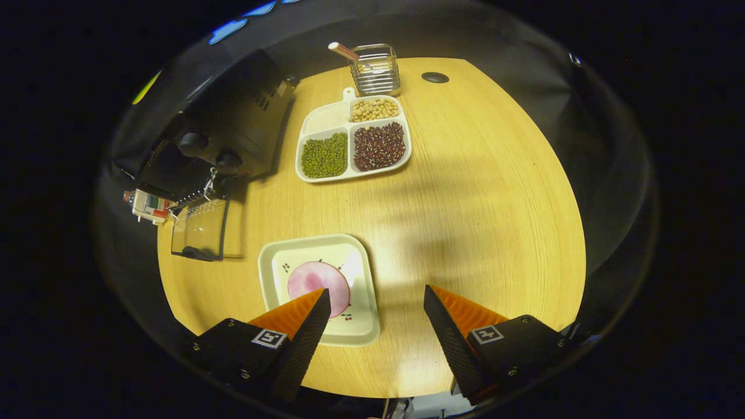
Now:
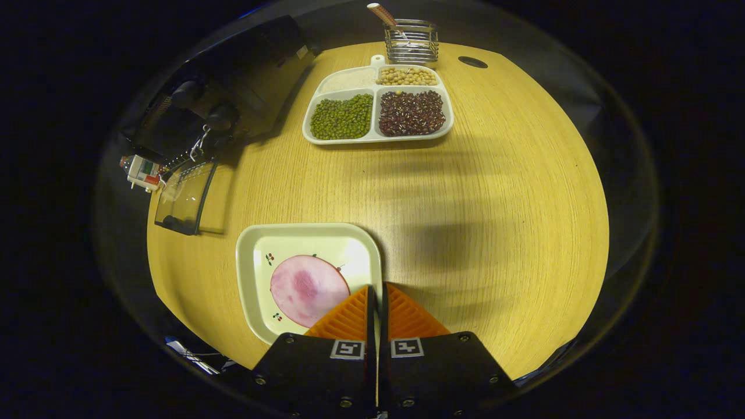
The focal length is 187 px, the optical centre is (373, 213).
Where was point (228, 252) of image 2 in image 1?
[248, 272]
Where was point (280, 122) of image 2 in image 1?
[275, 161]
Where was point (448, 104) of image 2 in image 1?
[407, 134]
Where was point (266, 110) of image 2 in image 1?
[262, 154]
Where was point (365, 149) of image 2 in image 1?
[346, 183]
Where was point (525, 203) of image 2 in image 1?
[481, 208]
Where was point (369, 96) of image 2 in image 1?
[344, 135]
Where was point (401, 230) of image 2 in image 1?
[380, 242]
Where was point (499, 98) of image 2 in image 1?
[457, 115]
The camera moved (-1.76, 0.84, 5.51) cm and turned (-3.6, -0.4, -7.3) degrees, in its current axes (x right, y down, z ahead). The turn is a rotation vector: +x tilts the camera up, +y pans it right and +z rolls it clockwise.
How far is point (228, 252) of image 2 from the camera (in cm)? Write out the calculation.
Same point in image 1: (248, 272)
Lens distortion: too large to triangulate
Depth by eye: about 18.2 cm
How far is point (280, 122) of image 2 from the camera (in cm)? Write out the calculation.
Same point in image 1: (275, 161)
Lens distortion: too large to triangulate
Depth by eye: about 20.8 cm
